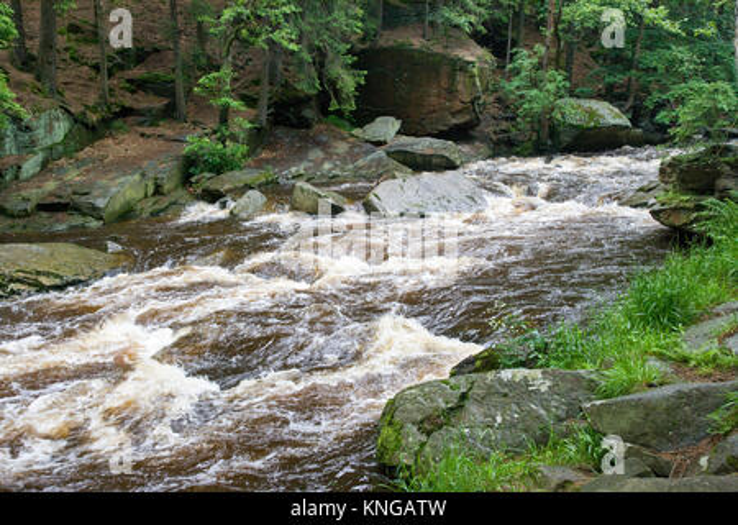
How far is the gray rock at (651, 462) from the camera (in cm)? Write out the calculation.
Edge pixels: (623, 458), (672, 467)
Real size ≈ 30.9 cm
Size in pixels = √((672 − 623)² + (467 − 458)²) = 50 px
Focal length ≈ 530 px
Distance from the camera = focal length × real size / size in pixels = 530 × 30.9 / 50 = 327.5 cm
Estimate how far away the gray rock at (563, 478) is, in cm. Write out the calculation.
Edge pixels: (536, 474), (590, 474)
Real size ≈ 33.2 cm
Size in pixels = 590 − 536 = 54 px
Distance from the camera = focal length × real size / size in pixels = 530 × 33.2 / 54 = 325.9 cm
